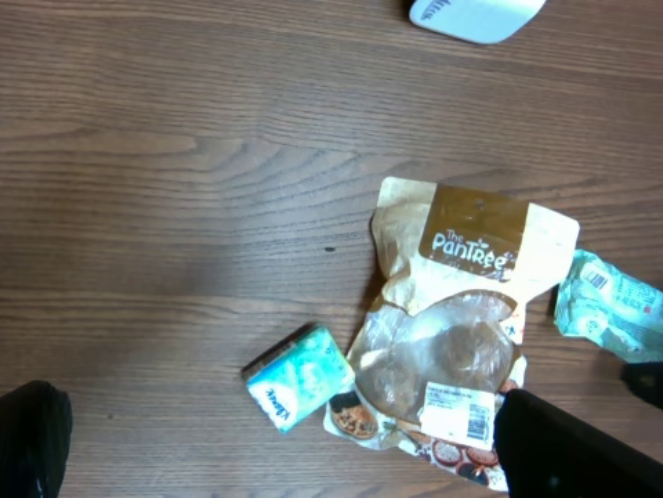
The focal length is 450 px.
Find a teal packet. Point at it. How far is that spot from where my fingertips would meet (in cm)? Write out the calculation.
Where the fingertips would meet: at (275, 409), depth ~ 9.5 cm
Teal packet: at (615, 311), depth ~ 40.0 cm
Forward = object depth - fingertip depth = 40.0 - 9.5 = 30.5 cm
Right of the fingertips ~ 30.4 cm
Down from the fingertips ~ 2.1 cm
Distance = sqrt(forward**2 + right**2 + down**2) = sqrt(30.5**2 + 30.4**2 + 2.1**2) = 43.1 cm
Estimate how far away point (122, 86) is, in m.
0.336
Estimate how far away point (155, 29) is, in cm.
33.7
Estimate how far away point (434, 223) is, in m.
0.346
